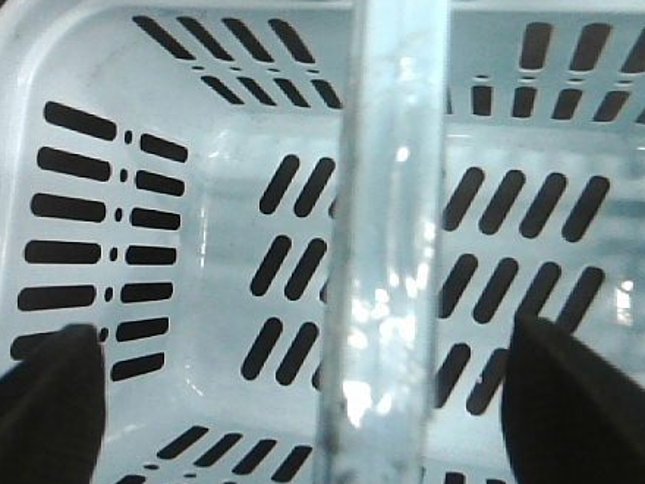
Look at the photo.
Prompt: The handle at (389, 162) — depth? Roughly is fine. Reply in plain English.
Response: It's about 99 mm away.

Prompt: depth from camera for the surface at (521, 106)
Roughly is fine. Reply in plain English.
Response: Somewhere near 314 mm.

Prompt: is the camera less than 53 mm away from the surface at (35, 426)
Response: nope

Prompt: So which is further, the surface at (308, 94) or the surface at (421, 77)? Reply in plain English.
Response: The surface at (308, 94) is farther.

